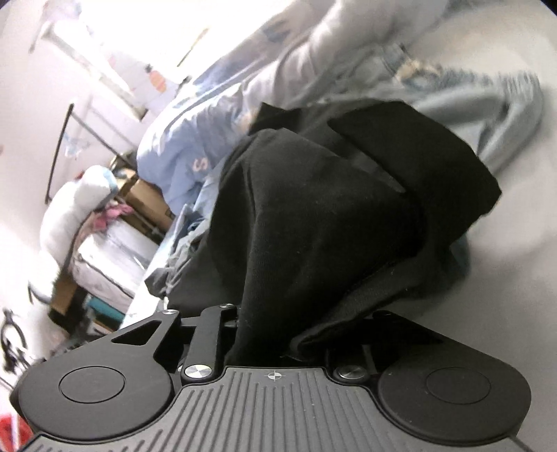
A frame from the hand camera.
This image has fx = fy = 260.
viewer distance to the point at (74, 154): 1.29 m.
less depth (the point at (167, 60) vs the point at (337, 65)): The point at (337, 65).
front-most of the point at (74, 167), the point at (336, 66): The point at (336, 66).
Distance (the point at (74, 167), the point at (80, 118)): 0.44 m.
spatial distance the point at (336, 66) to the point at (74, 154): 1.70 m.
3D dist the point at (98, 298) to the point at (167, 60): 1.35 m.
